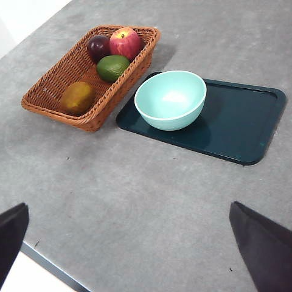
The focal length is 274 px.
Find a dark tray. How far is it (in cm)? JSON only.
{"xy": [246, 121], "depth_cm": 44.6}
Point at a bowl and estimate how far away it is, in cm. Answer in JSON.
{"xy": [171, 98], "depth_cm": 50.8}
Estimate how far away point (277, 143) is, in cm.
41.0
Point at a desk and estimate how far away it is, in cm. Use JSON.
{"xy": [130, 201], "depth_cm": 41.5}
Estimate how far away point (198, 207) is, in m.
0.381
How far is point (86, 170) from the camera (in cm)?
47.6
